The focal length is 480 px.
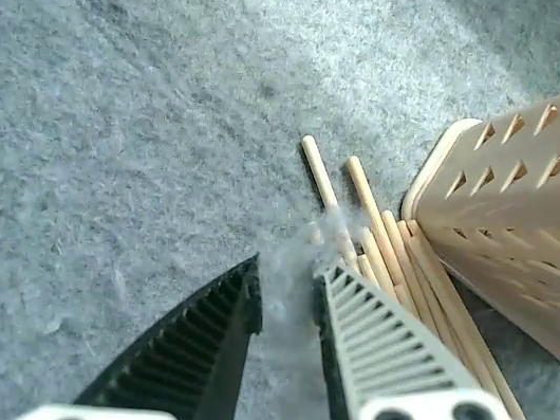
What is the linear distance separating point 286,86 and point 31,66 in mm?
101

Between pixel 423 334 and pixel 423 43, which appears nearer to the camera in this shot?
pixel 423 334

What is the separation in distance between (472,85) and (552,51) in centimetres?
5.8

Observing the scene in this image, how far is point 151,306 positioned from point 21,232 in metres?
0.05

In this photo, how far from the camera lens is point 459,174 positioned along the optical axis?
20.2 cm

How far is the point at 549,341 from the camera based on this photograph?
0.23 metres

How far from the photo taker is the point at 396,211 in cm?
22.3

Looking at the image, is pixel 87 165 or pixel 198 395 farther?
pixel 87 165

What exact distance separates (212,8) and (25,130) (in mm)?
89

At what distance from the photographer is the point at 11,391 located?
17.1 cm

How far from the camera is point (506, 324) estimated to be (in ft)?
0.78

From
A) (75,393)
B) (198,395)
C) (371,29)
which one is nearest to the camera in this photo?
(198,395)

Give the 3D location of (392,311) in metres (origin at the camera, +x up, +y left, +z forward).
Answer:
(-0.021, -0.024, 0.101)

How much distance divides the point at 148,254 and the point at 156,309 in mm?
22

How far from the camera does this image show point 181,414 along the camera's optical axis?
7.7 centimetres

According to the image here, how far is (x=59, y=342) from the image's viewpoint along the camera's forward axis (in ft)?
0.58

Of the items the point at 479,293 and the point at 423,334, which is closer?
the point at 423,334

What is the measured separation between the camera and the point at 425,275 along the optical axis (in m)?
0.21

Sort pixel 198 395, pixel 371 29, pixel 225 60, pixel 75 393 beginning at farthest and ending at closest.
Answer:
pixel 371 29 → pixel 225 60 → pixel 75 393 → pixel 198 395

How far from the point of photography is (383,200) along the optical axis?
0.22 m

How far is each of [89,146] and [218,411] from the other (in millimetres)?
128

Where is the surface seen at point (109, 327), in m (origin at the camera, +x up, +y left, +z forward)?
(-0.044, 0.064, 0.182)

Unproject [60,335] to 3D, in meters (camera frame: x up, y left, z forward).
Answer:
(-0.046, 0.080, 0.177)
